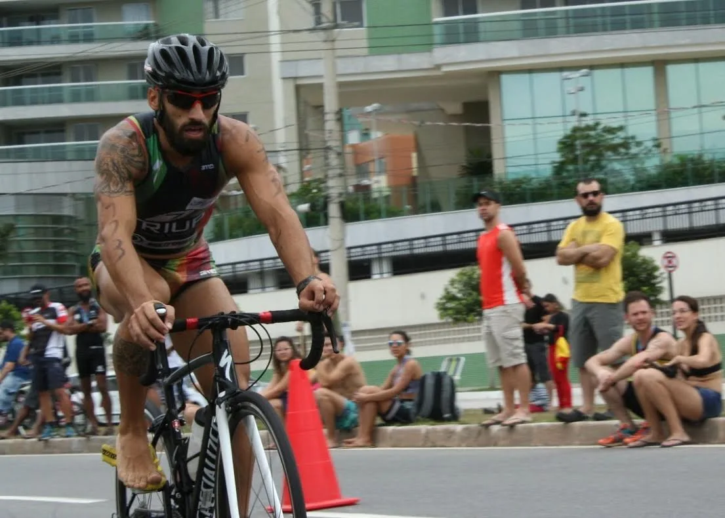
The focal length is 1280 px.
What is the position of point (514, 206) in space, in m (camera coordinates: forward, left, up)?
(40.66, -4.85, 1.66)

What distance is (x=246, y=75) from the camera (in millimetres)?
51906

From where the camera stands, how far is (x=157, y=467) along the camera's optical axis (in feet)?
17.4

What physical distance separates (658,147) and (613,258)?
30.3 m

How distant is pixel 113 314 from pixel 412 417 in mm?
7695

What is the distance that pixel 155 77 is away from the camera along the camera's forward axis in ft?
14.9

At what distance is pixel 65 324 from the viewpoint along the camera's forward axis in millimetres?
14883

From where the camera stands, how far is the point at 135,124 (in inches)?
194

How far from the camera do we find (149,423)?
5547 mm

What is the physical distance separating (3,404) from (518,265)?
8.98 m

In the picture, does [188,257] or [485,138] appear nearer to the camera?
[188,257]

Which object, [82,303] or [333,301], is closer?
[333,301]

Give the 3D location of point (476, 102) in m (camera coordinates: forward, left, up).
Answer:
(47.41, -4.22, 5.81)

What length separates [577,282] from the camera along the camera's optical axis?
11.2m

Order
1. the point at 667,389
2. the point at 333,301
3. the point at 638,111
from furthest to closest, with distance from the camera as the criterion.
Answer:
the point at 638,111 > the point at 667,389 > the point at 333,301

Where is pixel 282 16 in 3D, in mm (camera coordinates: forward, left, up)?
(49156, 3083, 9363)

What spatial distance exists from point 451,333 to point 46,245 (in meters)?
23.4

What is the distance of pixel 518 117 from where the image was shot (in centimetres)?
4238

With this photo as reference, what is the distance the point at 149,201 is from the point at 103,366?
1029 centimetres

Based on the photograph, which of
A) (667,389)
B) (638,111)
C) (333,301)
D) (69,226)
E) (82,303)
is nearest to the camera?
(333,301)

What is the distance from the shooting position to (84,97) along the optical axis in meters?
54.0

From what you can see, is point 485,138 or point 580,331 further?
point 485,138

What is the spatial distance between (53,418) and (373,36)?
99.2 ft
